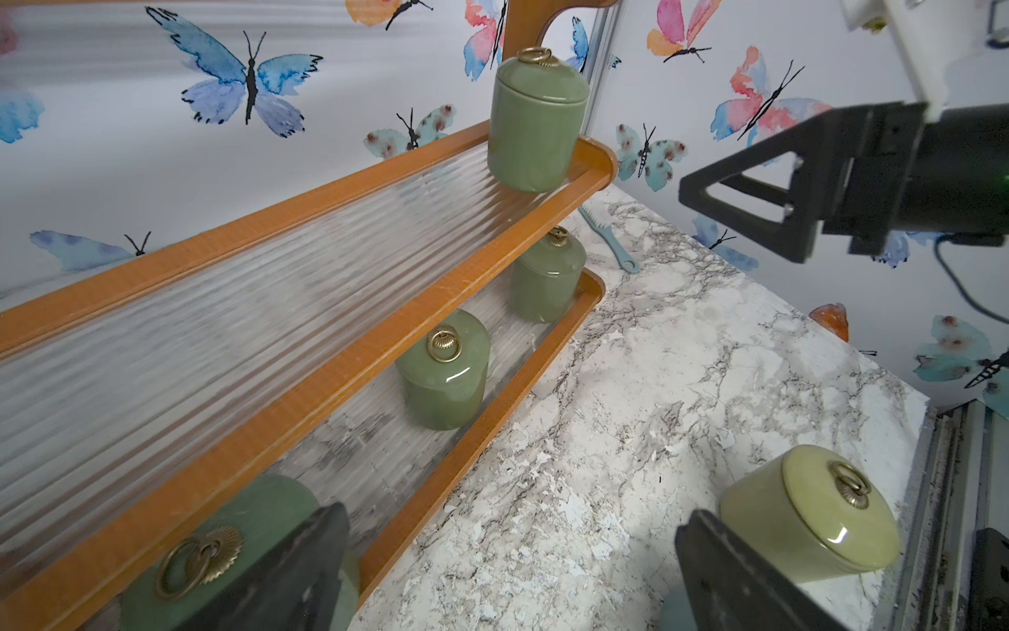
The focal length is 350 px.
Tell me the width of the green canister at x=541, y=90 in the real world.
The estimated width of the green canister at x=541, y=90 is 7.0 centimetres.
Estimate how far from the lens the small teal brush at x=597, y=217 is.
In this image, the depth of the small teal brush at x=597, y=217 is roughly 59.4 centimetres.
